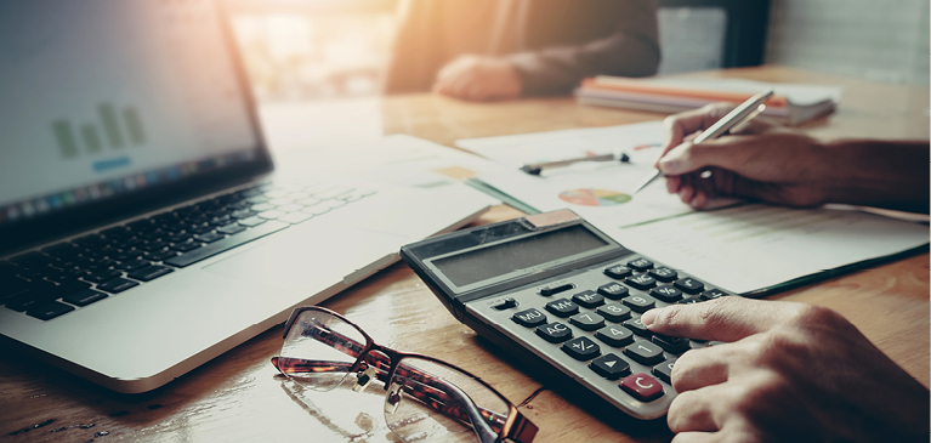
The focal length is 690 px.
What gripper opening do I need for the pen at [724, 126]?
about 12 mm
Which has the larger distance to the camera, the paper with chart at [585, 177] or the eyeglass lens at [321, 350]?
the paper with chart
In this picture, how far from the camera is the laptop key at [226, 244]?
about 381 mm
